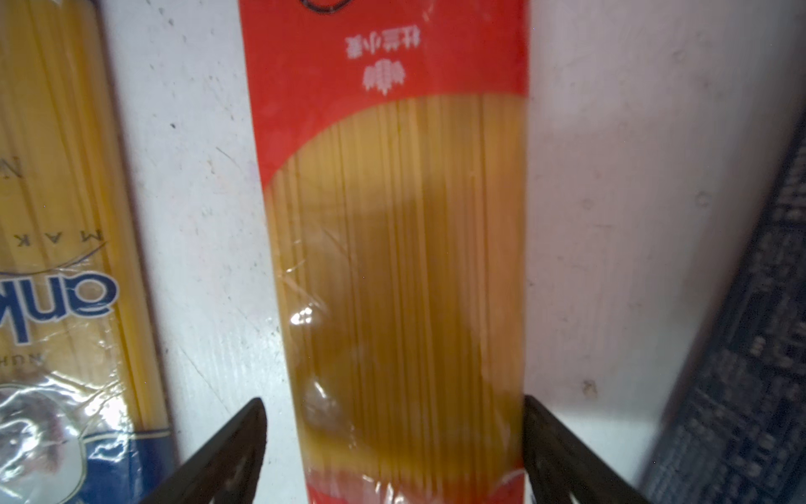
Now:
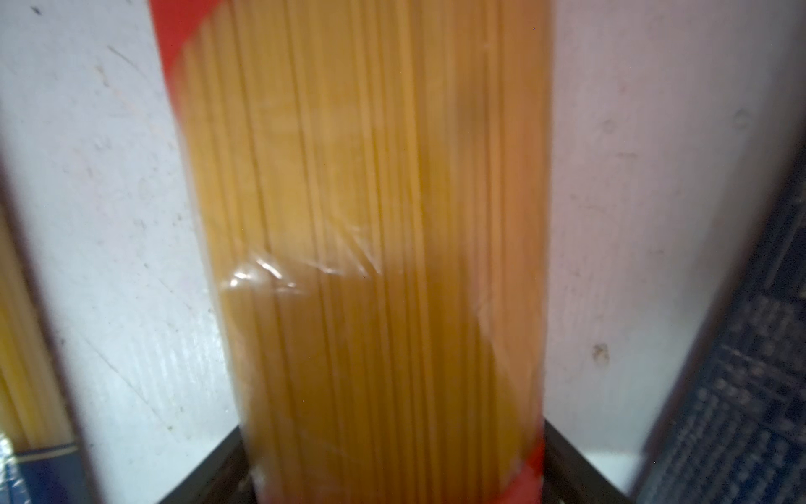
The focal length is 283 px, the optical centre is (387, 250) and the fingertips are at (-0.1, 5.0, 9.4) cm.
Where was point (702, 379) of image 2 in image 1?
[680, 417]
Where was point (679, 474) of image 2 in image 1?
[661, 500]
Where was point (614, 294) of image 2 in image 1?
[599, 338]
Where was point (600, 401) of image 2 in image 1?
[591, 430]
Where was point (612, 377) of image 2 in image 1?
[602, 409]
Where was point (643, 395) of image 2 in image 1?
[631, 427]
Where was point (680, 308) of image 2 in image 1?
[660, 353]
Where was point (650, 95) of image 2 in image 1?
[620, 181]
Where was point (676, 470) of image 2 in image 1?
[658, 497]
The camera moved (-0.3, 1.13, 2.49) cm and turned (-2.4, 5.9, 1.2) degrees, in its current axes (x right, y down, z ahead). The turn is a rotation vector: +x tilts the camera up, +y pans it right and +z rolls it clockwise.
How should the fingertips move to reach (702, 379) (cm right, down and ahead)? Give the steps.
In image 1: (680, 417)
Lens distortion: small
With the camera's turn undone = (680, 417) rotated by (2.4, -5.9, -1.2) degrees = (623, 382)
Shift in x = 623 − 702 = -79 px
Pixels from centre = 623 − 387 = 236 px
Depth = (focal length × move right − pixels from centre × move ahead) ÷ shift = (283 × (-0.3) − 236 × 2.49) ÷ (-79) = (-84.9 − 587.64) ÷ (-79) = -672.54 ÷ (-79) = 8.5 cm
Right of the camera ≈ 9.6 cm
Down from the camera ≈ 3.6 cm
Offset = (right, down, depth) − fingertips = (9.6, 3.6, 8.5) − (-0.1, 5.0, 9.4) = (9.7, -1.4, -0.9) cm
Between the fingers? no
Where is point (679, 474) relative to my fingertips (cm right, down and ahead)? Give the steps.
In image 1: (661, 500)
Lens distortion: small
With the camera's turn undone = (661, 500) rotated by (2.4, -5.9, -1.2) degrees = (606, 455)
Shift in x = 606 − 679 = -73 px
Pixels from centre = 606 − 387 = 219 px
Depth = (focal length × move right − pixels from centre × move ahead) ÷ shift = (283 × (-0.3) − 219 × 2.49) ÷ (-73) = (-84.9 − 545.31) ÷ (-73) = -630.21 ÷ (-73) = 8.6 cm
Right of the camera ≈ 9.0 cm
Down from the camera ≈ 6.4 cm
Offset = (right, down, depth) − fingertips = (9.0, 6.4, 8.6) − (-0.1, 5.0, 9.4) = (9.1, 1.4, -0.8) cm
Between the fingers? no
